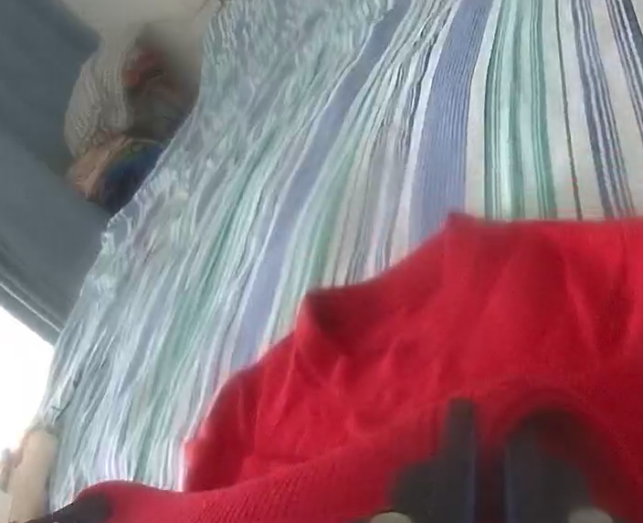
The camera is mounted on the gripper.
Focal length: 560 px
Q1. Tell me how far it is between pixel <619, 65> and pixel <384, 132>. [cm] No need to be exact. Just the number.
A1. 24

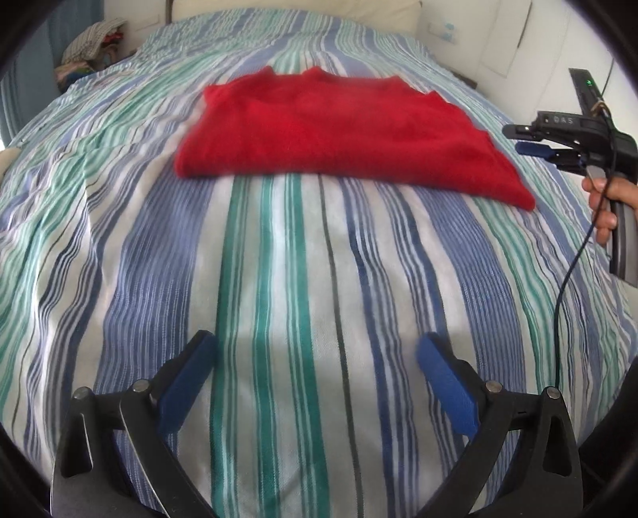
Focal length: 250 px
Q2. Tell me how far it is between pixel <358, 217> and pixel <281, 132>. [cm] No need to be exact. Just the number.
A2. 9

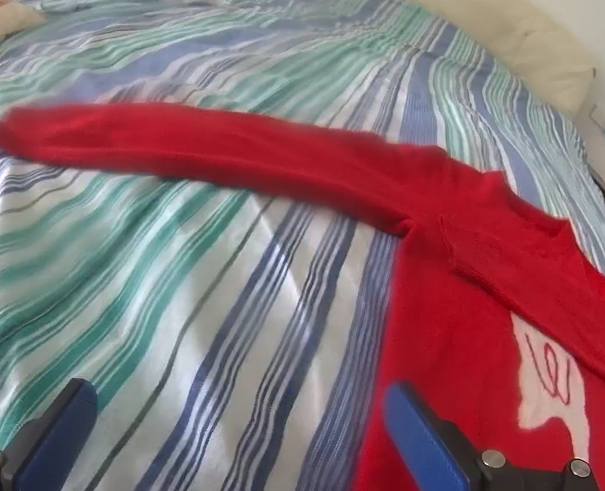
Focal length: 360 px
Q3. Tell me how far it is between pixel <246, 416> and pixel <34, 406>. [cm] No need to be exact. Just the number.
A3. 9

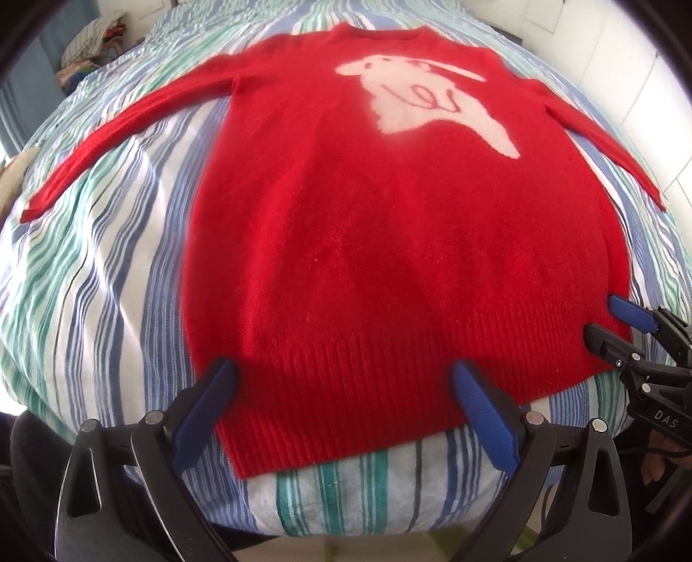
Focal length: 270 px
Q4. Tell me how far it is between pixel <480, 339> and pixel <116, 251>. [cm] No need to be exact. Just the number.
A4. 20

